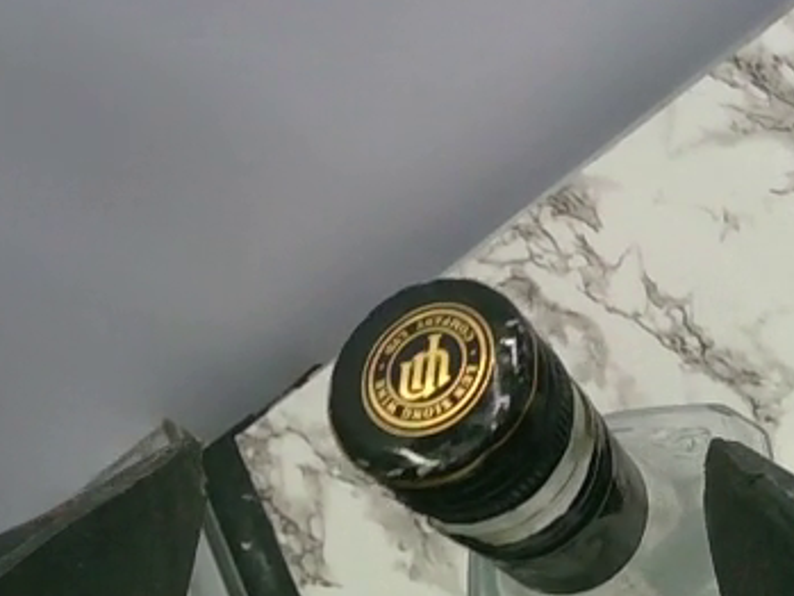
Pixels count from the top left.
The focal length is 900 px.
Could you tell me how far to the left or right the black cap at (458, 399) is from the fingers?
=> Right by 0.1 inches.
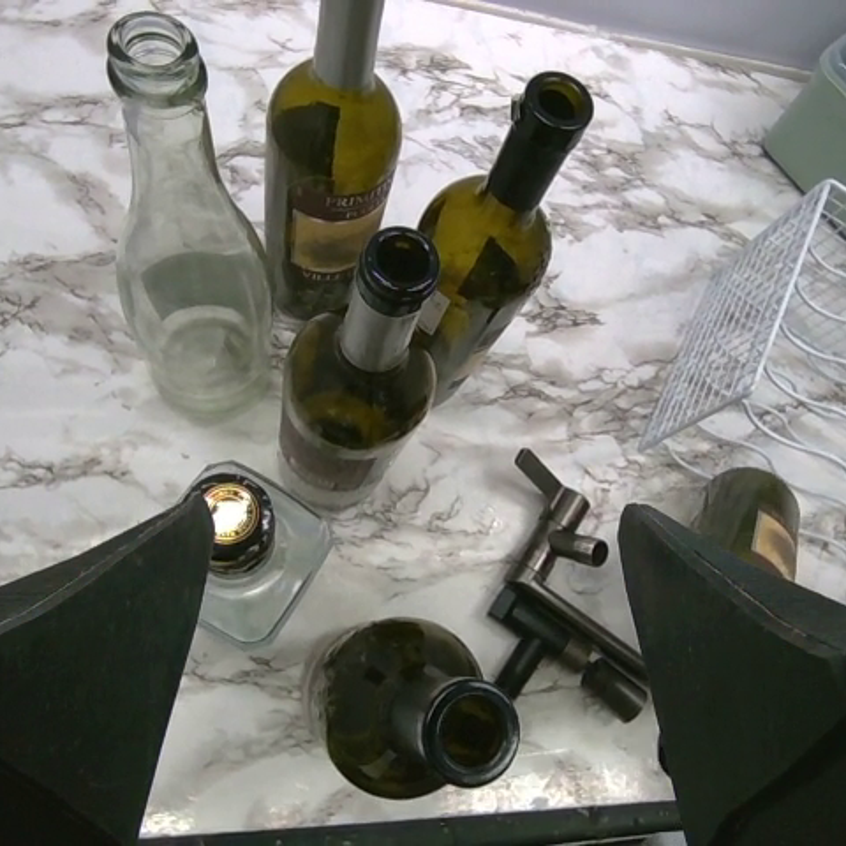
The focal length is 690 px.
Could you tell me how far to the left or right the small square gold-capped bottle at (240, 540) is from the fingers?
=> Left by 2.2 inches.
